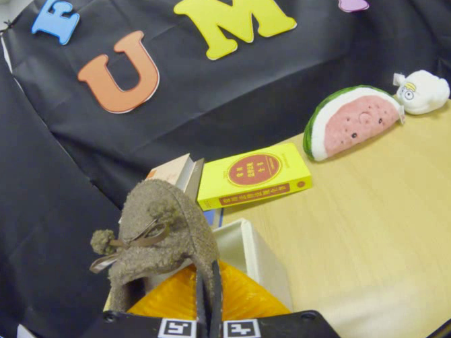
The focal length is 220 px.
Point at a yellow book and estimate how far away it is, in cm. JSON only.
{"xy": [254, 176], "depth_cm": 50.2}
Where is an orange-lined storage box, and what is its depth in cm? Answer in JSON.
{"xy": [251, 256], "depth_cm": 20.1}
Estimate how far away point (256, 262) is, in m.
0.196
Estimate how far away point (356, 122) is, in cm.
44.6
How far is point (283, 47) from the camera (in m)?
0.640
